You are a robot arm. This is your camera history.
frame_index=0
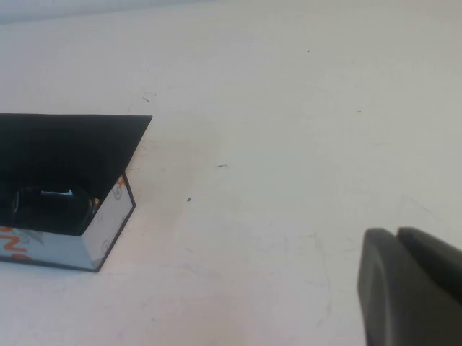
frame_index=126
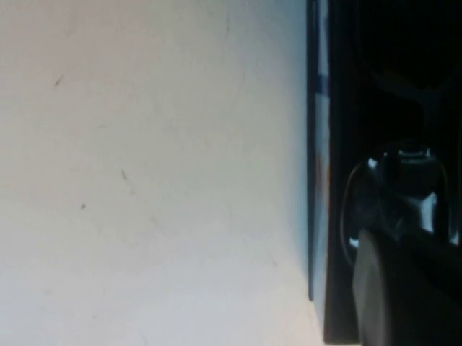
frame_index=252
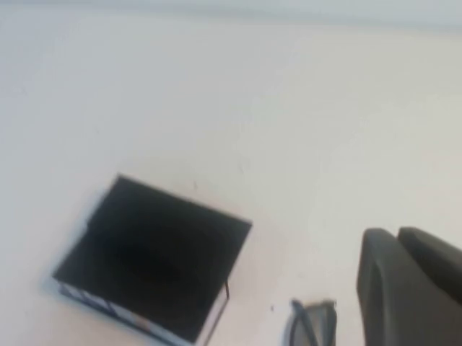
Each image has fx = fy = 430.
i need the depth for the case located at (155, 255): 440 millimetres
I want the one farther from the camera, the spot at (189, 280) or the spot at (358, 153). the spot at (358, 153)
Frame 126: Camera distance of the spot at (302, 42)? 177 millimetres
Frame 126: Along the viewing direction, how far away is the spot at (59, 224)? 204 millimetres
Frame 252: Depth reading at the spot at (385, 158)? 547 millimetres
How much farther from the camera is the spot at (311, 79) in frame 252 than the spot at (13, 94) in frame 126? 455 millimetres
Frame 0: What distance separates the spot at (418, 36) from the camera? 525 millimetres
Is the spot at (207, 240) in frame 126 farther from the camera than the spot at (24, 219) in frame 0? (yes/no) no
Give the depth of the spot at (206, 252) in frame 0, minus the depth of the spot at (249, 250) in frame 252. -178 millimetres
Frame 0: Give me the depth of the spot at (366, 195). 328 millimetres
